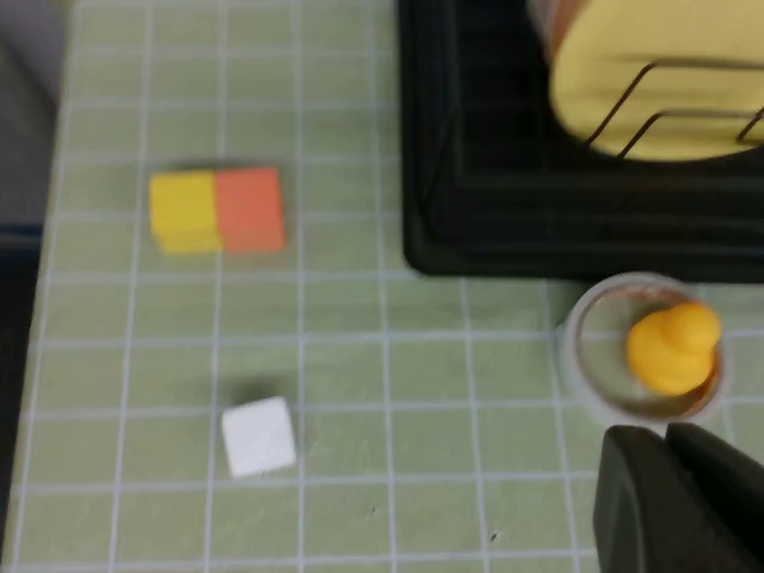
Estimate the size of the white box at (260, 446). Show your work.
Real size ≈ 3.6 cm
Edge pixels: (251, 403), (266, 471)
Apparent size = √((266 - 251)² + (471 - 403)²) = 70 px
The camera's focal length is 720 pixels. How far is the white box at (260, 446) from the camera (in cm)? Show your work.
Depth = focal length · real size / apparent size = 720 · 3.6 / 70 = 37.0 cm
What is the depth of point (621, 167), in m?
0.455
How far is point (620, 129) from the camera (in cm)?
43.8
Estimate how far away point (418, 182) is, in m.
0.438
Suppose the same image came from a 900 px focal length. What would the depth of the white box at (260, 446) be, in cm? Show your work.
Depth = focal length · real size / apparent size = 900 · 3.6 / 70 = 46.3 cm
